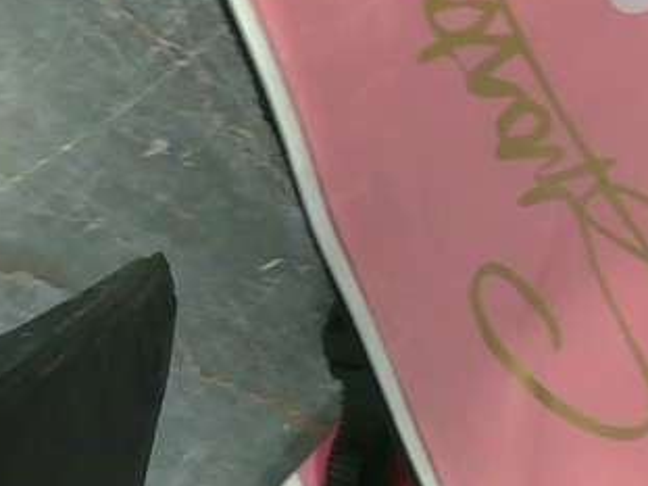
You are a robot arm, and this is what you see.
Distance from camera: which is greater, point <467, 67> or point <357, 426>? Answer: Point <357, 426>
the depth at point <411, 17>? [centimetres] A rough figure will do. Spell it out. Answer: Sixteen centimetres
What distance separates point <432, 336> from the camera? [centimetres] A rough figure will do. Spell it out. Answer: Nineteen centimetres
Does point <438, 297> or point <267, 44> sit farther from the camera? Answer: Point <438, 297>
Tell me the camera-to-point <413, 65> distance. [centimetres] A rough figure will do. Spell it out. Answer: Sixteen centimetres
